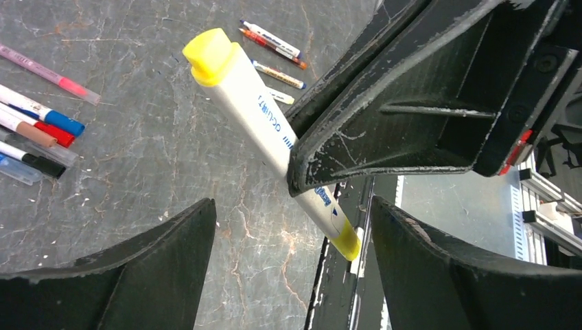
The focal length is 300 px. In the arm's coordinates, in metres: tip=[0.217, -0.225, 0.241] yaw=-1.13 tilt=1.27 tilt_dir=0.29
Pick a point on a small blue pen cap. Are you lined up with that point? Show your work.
Small blue pen cap: at (55, 118)
Going straight down, the gripper lands at: (291, 203)
Gap right in the image ~ -0.168 m
Gap up in the image ~ 0.117 m
Image right, in the arm's axes = (cos(yaw), sin(yaw)) = (cos(-1.13), sin(-1.13)) = (0.427, -0.904)
Image up, in the arm's axes = (-sin(yaw), cos(yaw)) = (0.904, 0.427)
Move = gap right * image right + gap up * image up = -0.168 * (0.427, -0.904) + 0.117 * (0.904, 0.427) = (0.034, 0.202) m
Target = tip + move = (0.217, -0.225) + (0.034, 0.202) = (0.251, -0.023) m
Distance to move = sqrt(0.034**2 + 0.202**2) = 0.205 m
Lined up (within 0.02 m)? 0.205 >= 0.02, so no
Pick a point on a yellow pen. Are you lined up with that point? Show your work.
Yellow pen: at (225, 75)
Going straight down, the gripper lands at: (291, 203)
Gap right in the image ~ -0.052 m
Gap up in the image ~ 0.008 m
Image right, in the arm's axes = (cos(yaw), sin(yaw)) = (cos(-1.13), sin(-1.13)) = (0.427, -0.904)
Image up, in the arm's axes = (-sin(yaw), cos(yaw)) = (0.904, 0.427)
Move = gap right * image right + gap up * image up = -0.052 * (0.427, -0.904) + 0.008 * (0.904, 0.427) = (-0.015, 0.050) m
Target = tip + move = (0.217, -0.225) + (-0.015, 0.050) = (0.202, -0.175) m
Distance to move = sqrt((-0.015)**2 + 0.050**2) = 0.052 m
Lined up (within 0.02 m)? 0.052 >= 0.02, so no
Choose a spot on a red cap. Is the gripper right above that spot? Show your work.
Red cap: at (65, 137)
Going straight down, the gripper lands at: (291, 203)
Gap right in the image ~ -0.156 m
Gap up in the image ~ 0.099 m
Image right, in the arm's axes = (cos(yaw), sin(yaw)) = (cos(-1.13), sin(-1.13)) = (0.427, -0.904)
Image up, in the arm's axes = (-sin(yaw), cos(yaw)) = (0.904, 0.427)
Move = gap right * image right + gap up * image up = -0.156 * (0.427, -0.904) + 0.099 * (0.904, 0.427) = (0.023, 0.183) m
Target = tip + move = (0.217, -0.225) + (0.023, 0.183) = (0.240, -0.042) m
Distance to move = sqrt(0.023**2 + 0.183**2) = 0.184 m
Lined up (within 0.02 m)? 0.184 >= 0.02, so no
